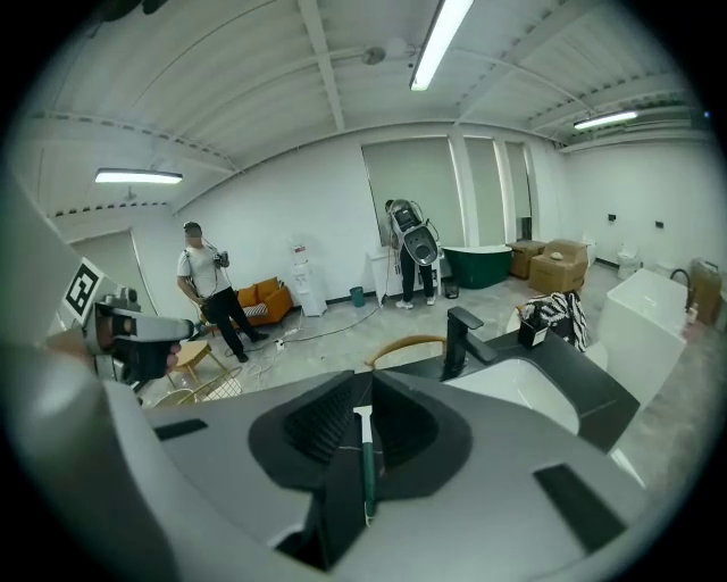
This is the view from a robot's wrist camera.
- the point at (423, 291) depth: 2.6m
- the point at (298, 258) ↔ the point at (352, 135) distance: 2.0m
- the point at (247, 352) depth value: 2.0m
- line length the point at (332, 250) to the point at (423, 291): 1.6m
- the point at (298, 258) camera range: 2.4m
- the point at (424, 154)–the point at (247, 352) distance: 3.9m
- estimated depth of the point at (424, 154): 2.2m
